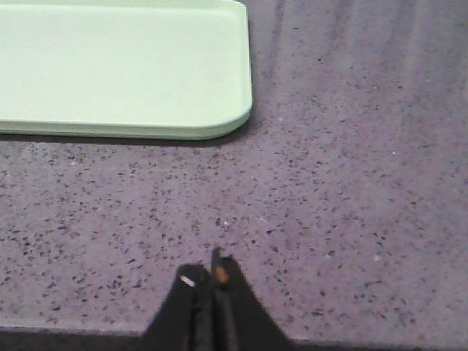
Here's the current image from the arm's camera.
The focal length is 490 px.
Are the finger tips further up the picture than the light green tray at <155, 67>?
No
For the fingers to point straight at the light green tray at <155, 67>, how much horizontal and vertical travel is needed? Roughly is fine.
Left 0.04 m and up 0.01 m
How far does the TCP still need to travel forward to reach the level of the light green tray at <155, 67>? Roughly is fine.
Approx. 0.28 m
